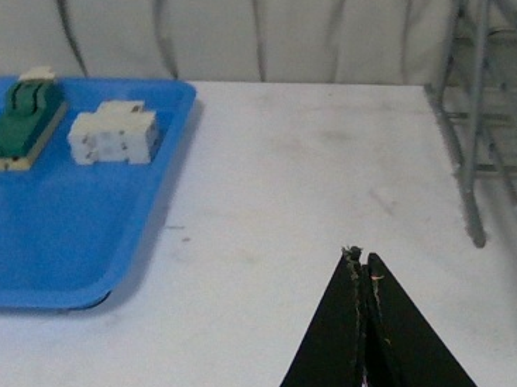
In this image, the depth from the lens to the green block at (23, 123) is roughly 0.56 m.
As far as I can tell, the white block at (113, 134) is 0.54 m from the camera.
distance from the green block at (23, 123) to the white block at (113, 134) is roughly 0.10 m
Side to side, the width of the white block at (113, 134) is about 0.08 m.
